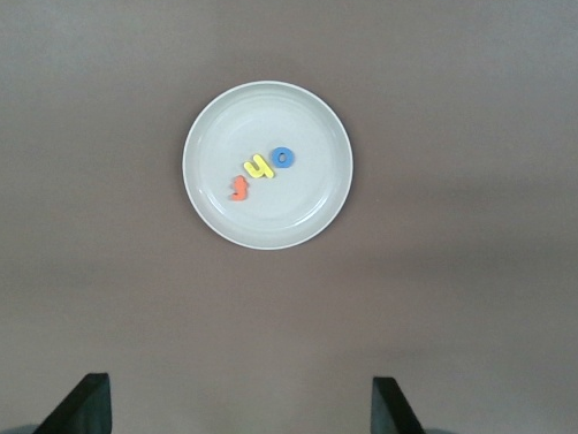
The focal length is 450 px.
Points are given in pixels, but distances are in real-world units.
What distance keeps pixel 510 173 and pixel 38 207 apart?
59.0 centimetres

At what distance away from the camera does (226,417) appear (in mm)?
648

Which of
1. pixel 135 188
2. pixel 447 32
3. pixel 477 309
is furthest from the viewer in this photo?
pixel 477 309

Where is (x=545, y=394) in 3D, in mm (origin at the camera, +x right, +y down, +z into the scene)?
(367, 255, 641)

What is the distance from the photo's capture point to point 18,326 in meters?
0.602

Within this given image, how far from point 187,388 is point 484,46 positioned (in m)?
0.586

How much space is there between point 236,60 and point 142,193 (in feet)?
0.653

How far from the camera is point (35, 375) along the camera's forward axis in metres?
0.624

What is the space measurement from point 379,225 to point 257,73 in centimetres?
23.7

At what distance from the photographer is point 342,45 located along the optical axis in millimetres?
507

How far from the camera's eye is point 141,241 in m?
0.569

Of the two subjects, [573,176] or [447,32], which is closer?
[447,32]

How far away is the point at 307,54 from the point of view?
510 mm

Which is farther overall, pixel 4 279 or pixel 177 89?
pixel 4 279

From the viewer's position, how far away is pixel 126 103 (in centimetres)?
52.1

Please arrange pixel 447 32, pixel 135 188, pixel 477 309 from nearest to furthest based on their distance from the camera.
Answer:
1. pixel 447 32
2. pixel 135 188
3. pixel 477 309

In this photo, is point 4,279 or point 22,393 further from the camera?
point 22,393

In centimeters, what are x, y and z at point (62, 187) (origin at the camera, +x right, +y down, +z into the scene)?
(-28.3, -3.8, 54.8)

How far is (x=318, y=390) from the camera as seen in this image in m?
0.636

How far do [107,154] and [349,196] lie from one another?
0.301 meters

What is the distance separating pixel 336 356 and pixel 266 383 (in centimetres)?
10.9

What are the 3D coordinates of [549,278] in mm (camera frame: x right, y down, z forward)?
(342, 80, 590)

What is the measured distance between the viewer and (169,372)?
0.625m
